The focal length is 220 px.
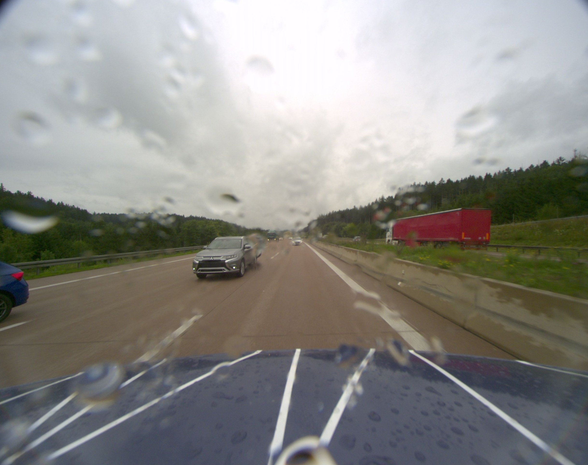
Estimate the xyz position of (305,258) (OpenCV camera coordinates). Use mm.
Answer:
(833, 1930, 15868)

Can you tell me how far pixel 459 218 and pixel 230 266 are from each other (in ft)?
66.6

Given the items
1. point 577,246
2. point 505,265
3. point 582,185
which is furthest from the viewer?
point 582,185

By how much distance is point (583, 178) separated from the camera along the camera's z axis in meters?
28.0

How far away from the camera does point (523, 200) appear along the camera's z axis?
3702 cm

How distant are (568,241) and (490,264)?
26966mm

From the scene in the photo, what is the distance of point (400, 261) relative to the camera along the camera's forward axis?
7.05 meters

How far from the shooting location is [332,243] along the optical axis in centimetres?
2034

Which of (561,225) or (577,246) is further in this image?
(561,225)

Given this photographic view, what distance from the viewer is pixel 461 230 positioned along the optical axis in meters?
18.8

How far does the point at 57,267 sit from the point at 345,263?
50.6 feet

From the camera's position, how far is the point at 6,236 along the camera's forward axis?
34.6 meters

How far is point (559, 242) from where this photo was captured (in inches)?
843

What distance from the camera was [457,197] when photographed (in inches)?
1946

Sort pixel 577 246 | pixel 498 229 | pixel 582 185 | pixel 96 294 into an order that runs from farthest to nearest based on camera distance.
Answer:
pixel 582 185
pixel 577 246
pixel 498 229
pixel 96 294

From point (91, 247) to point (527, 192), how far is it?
342ft

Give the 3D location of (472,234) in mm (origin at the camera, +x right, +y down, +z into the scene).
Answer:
(14455, 166, 17514)

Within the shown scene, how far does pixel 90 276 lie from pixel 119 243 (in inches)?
2692

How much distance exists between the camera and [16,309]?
4.75 m

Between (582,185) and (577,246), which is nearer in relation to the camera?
(577,246)

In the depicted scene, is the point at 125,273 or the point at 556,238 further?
the point at 556,238

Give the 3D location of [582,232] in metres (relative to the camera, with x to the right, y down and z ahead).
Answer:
(27.85, -0.01, 20.66)

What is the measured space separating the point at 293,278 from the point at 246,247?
2548 mm
